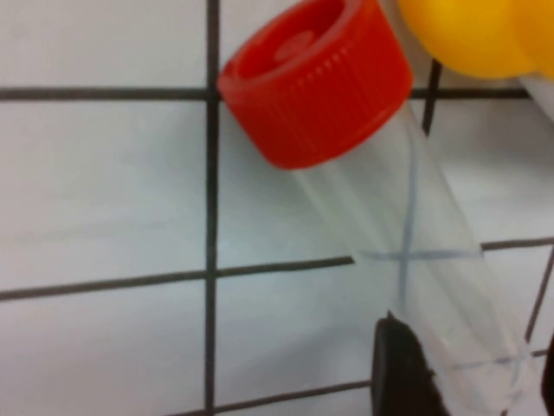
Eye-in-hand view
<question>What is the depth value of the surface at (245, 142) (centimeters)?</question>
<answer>Looking through the camera, the surface at (245, 142) is about 12.0 centimeters away.</answer>
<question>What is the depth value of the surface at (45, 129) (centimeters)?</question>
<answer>Looking through the camera, the surface at (45, 129) is about 10.6 centimeters away.</answer>
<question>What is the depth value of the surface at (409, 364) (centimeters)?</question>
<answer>Looking through the camera, the surface at (409, 364) is about 9.3 centimeters away.</answer>
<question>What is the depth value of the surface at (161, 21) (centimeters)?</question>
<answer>Looking through the camera, the surface at (161, 21) is about 10.4 centimeters away.</answer>
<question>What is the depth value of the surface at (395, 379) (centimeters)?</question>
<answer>Looking through the camera, the surface at (395, 379) is about 8.7 centimeters away.</answer>
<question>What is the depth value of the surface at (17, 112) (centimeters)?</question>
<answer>Looking through the camera, the surface at (17, 112) is about 10.3 centimeters away.</answer>
